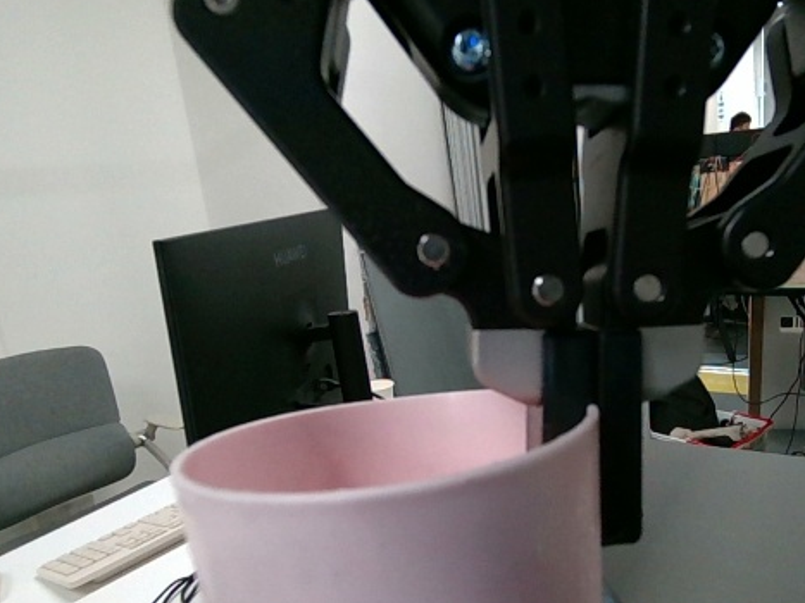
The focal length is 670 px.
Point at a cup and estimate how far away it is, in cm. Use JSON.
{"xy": [399, 560], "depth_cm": 8.2}
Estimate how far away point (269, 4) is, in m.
0.110
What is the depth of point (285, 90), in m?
0.111
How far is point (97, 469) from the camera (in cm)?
193.6
